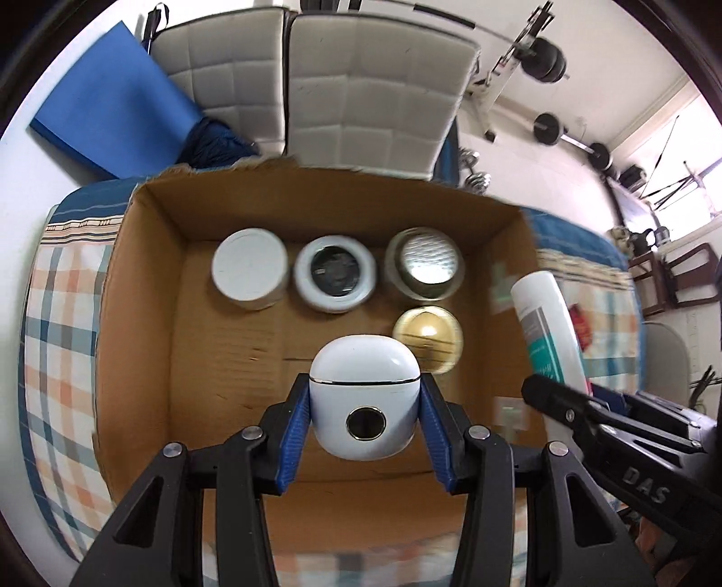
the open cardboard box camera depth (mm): 186
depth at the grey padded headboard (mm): 485
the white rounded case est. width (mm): 45
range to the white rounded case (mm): 102
